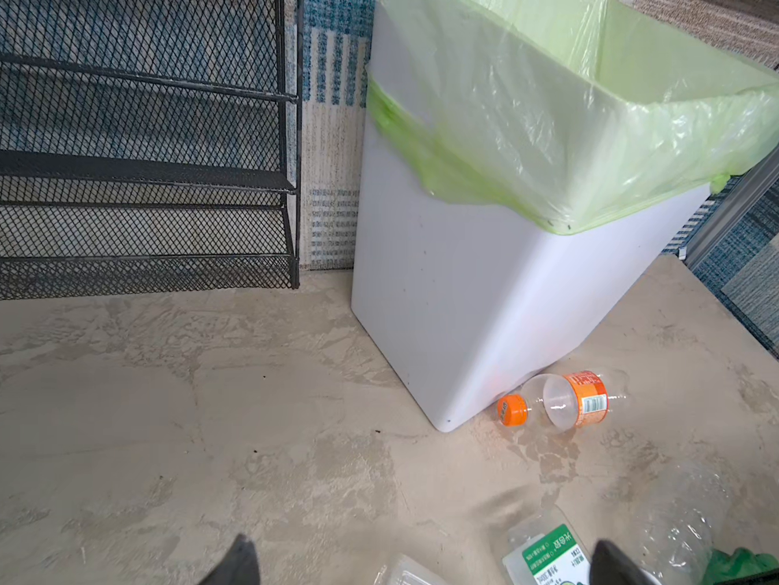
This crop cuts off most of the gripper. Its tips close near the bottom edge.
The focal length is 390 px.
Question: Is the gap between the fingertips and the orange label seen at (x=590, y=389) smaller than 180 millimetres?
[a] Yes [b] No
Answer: [b]

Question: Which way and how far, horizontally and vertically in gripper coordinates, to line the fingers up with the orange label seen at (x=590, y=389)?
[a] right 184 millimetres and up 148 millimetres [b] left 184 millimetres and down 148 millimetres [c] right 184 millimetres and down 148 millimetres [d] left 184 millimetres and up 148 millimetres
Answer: [c]

